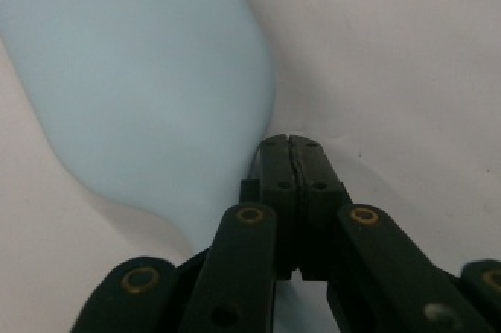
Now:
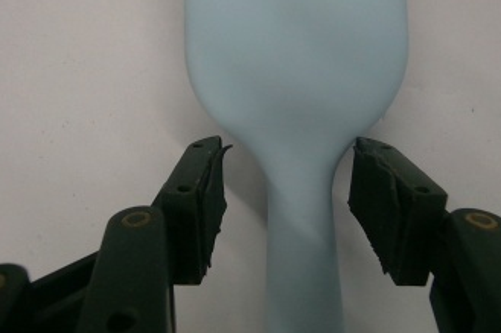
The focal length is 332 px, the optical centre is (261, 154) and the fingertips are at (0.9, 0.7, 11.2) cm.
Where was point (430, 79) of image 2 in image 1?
[315, 122]
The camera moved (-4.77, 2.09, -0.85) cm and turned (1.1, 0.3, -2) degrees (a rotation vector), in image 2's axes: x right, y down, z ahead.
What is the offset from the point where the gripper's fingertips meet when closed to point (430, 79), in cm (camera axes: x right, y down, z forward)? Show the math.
Match in image 1: (315, 122)
Lens distortion: small
Corrected for the turn = (315, 122) rotated by (-1.1, -0.3, 2) degrees = (314, 130)
Shift in x = 314 - 430 = -116 px
Pixels from centre = 314 - 261 = 53 px
Depth = (focal length * move right - pixels from centre * move ahead) / shift = (332 * (-4.77) - 53 * (-0.85)) / (-116) = (-1583.64 - (-45.05)) / (-116) = -1538.59 / (-116) = 13.3 cm
Right of the camera = (x - centre x) * depth / focal length = (430 - 261) * 13.3 / 332 = 6.8 cm
Down from the camera = (y - centre y) * depth / focal length = (79 - 154) * 13.3 / 332 = -3.0 cm
Offset = (right, down, depth) - fingertips = (6.8, -3.0, 13.3) - (0.9, 0.7, 11.2) = (5.9, -3.7, 2.1) cm
Between the fingers? no
